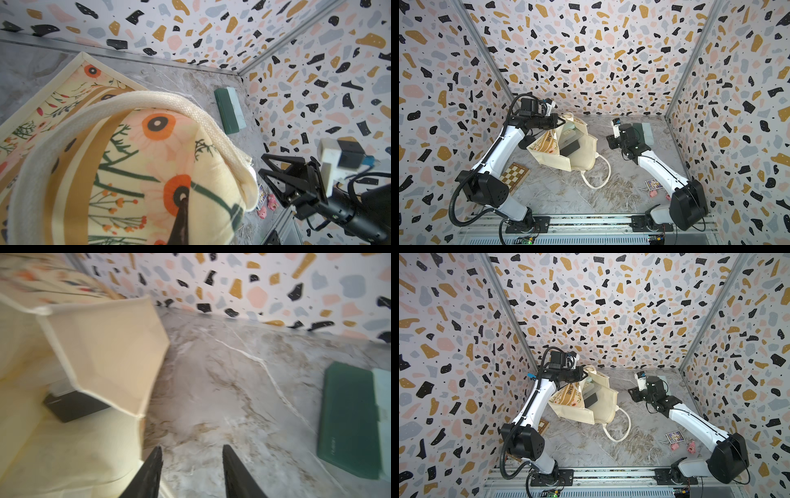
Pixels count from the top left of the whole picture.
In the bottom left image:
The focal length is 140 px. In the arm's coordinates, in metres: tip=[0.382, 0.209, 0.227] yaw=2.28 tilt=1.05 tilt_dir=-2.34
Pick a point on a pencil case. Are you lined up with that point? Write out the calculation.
Pencil case: at (349, 418)
Spot straight below the gripper: (209, 464)
Error right in the image ≈ 0.257 m
Error up in the image ≈ 0.066 m
Image right, in the arm's axes = (cos(yaw), sin(yaw)) = (cos(2.28), sin(2.28)) = (-0.651, 0.759)
Image up, in the arm's axes = (-sin(yaw), cos(yaw)) = (-0.759, -0.651)
Move = error right × image right + error up × image up = 0.257 × (-0.651, 0.759) + 0.066 × (-0.759, -0.651) = (-0.217, 0.152) m
Target = tip + move = (0.382, 0.209) + (-0.217, 0.152) = (0.165, 0.361) m
Distance to move = √((-0.217)² + 0.152²) = 0.265 m
Lined up (within 0.02 m)? 0.265 ≥ 0.02, so no
